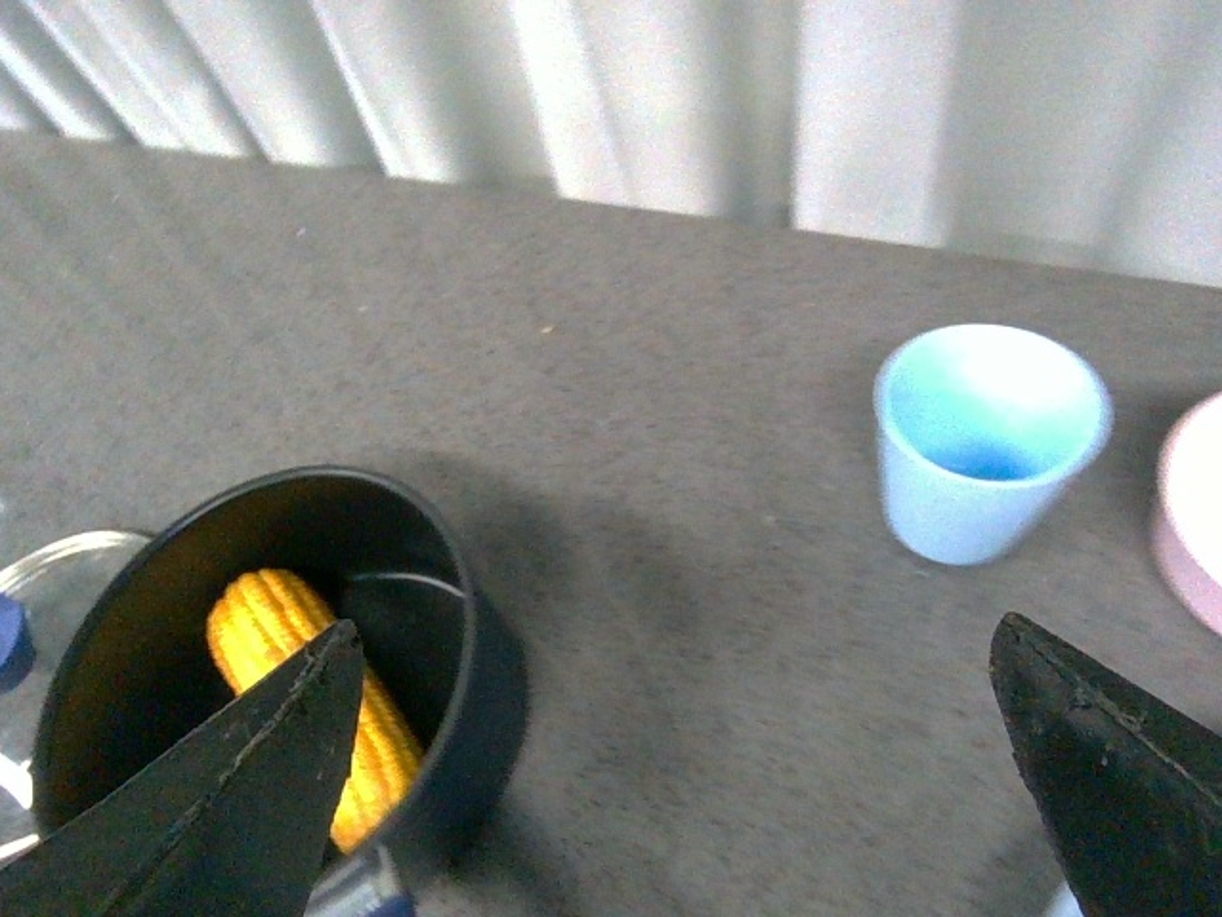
Looking at a see-through print of this image from behind, is the blue cup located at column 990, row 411 to the right or left of the lid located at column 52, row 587?
Answer:
Left.
Taking min over x of the image's centre point and the blue cup, which would be picked, the centre or the object?
Answer:
The centre.
Reading the image line by line, starting at the top like a page of text, which of the lid or the blue cup comes later?
Answer:
The lid.
Suppose the lid gets bumped leftward in the photo. Does that move it toward the centre?
Answer:
No.
Viewed upside down, would the corn look lower in the photo than the blue cup?
Answer:
No.
